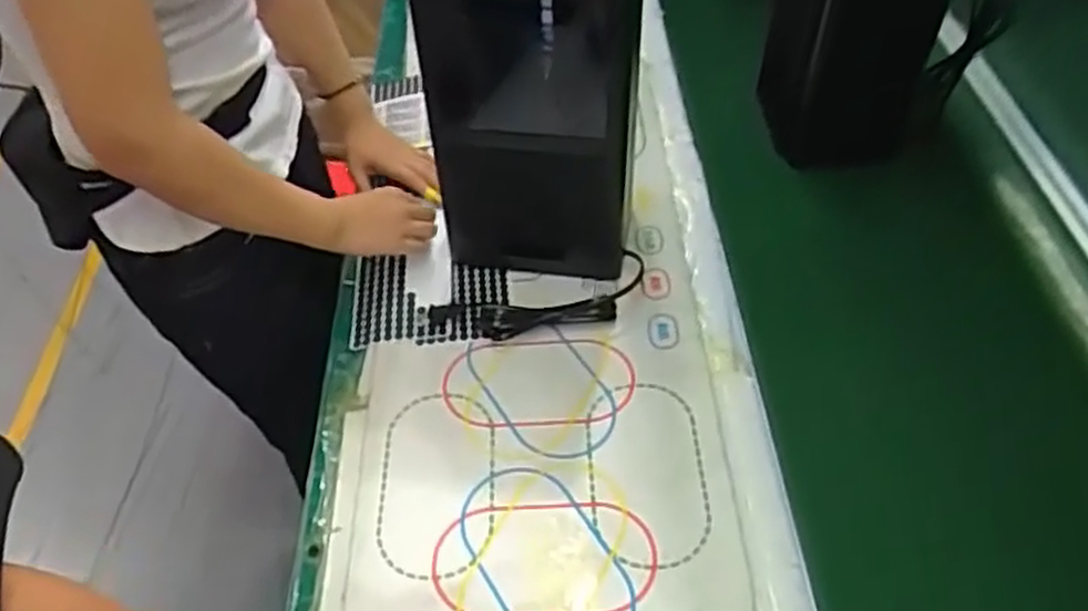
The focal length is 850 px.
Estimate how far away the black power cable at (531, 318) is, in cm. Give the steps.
Endpoints: (431, 326), (645, 264)
True size ≈ 23.4 cm
Size in the image = √((645 − 431)² + (326 − 264)²) = 223 px
Depth = focal length × true size ÷ size in the image = 850 × 23.4 ÷ 223 = 89.2 cm
